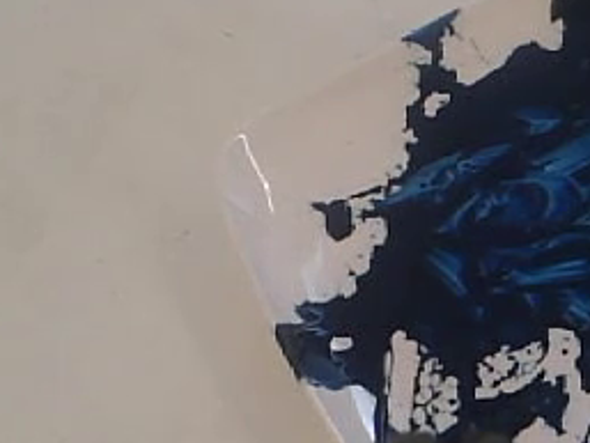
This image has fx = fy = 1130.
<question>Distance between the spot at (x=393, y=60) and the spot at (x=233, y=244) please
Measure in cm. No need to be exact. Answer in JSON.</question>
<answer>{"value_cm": 10}</answer>
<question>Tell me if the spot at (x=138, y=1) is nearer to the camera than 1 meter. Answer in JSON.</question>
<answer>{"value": true}</answer>
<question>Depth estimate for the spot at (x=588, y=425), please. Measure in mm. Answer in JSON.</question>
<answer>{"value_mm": 357}</answer>
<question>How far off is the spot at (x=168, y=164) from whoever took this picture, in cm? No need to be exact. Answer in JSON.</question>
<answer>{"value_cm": 49}</answer>
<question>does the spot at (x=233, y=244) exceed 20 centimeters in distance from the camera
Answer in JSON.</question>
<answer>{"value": true}</answer>
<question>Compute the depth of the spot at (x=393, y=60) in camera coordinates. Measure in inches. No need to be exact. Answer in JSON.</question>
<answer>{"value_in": 19}</answer>
